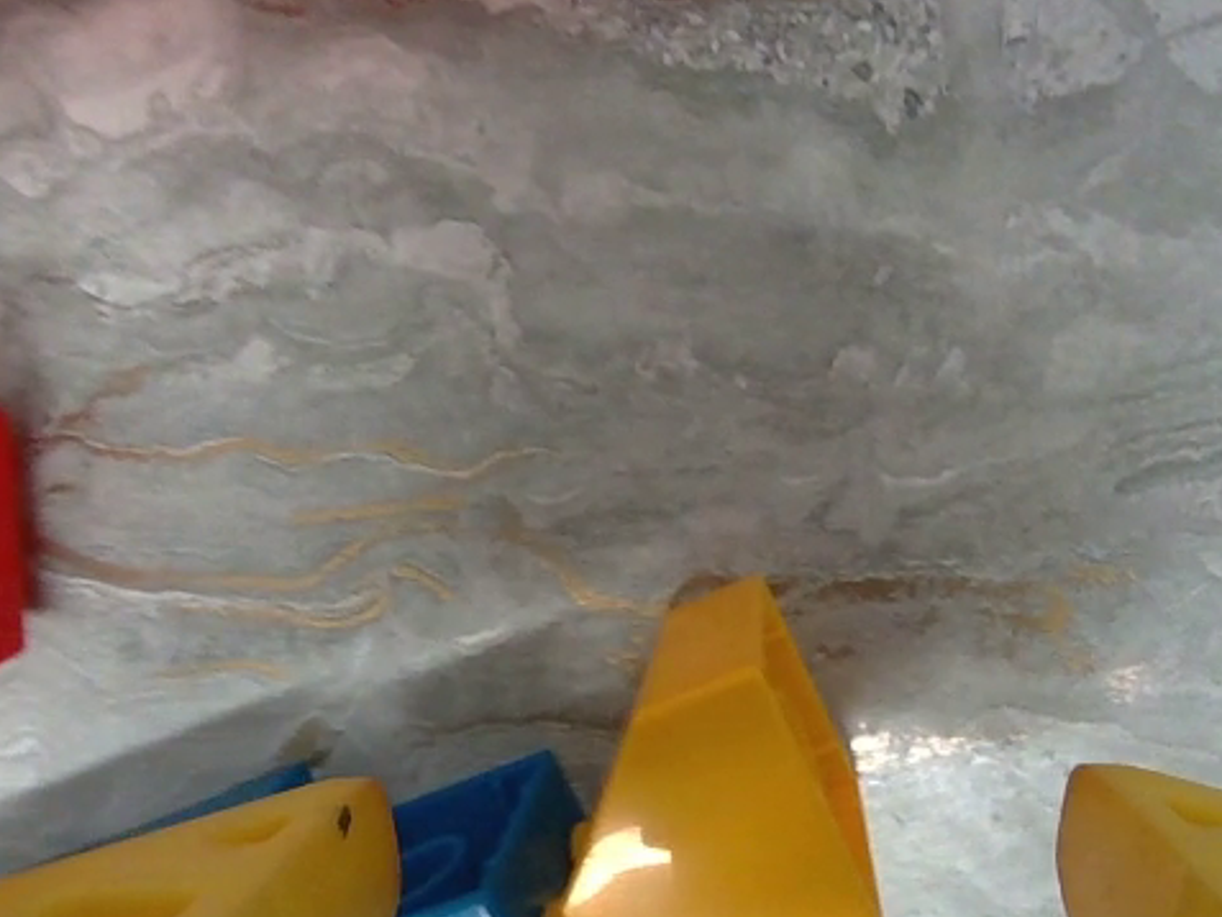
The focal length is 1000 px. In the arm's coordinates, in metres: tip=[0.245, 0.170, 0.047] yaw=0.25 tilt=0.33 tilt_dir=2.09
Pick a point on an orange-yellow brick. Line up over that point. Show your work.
Orange-yellow brick: pixel (728, 813)
Spot straight below the gripper: (730, 819)
Error right in the picture ~ -0.001 m
Error up in the picture ~ 0.001 m
Picture right, in the arm's axes = (cos(yaw), sin(yaw)) = (cos(0.25), sin(0.25)) = (0.969, 0.247)
Picture up, in the arm's axes = (-sin(yaw), cos(yaw)) = (-0.247, 0.969)
Move = error right * picture right + error up * picture up = -0.001 * (0.969, 0.247) + 0.001 * (-0.247, 0.969) = (-0.001, 0.001) m
New position = tip + move = (0.245, 0.170) + (-0.001, 0.001) = (0.244, 0.171) m
Distance to move = sqrt((-0.001)**2 + 0.001**2) = 0.001 m
Lined up before moving (within 0.02 m)? 0.001 < 0.02, so yes
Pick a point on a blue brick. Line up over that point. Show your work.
Blue brick: pixel (472, 905)
Spot straight below the gripper: (730, 819)
Error right in the picture ~ -0.026 m
Error up in the picture ~ -0.011 m
Picture right, in the arm's axes = (cos(yaw), sin(yaw)) = (cos(0.25), sin(0.25)) = (0.969, 0.247)
Picture up, in the arm's axes = (-sin(yaw), cos(yaw)) = (-0.247, 0.969)
Move = error right * picture right + error up * picture up = -0.026 * (0.969, 0.247) + (-0.011) * (-0.247, 0.969) = (-0.022, -0.017) m
New position = tip + move = (0.245, 0.170) + (-0.022, -0.017) = (0.223, 0.153) m
Distance to move = sqrt((-0.022)**2 + (-0.017)**2) = 0.028 m
Lined up before moving (within 0.02 m)? 0.028 >= 0.02, so no
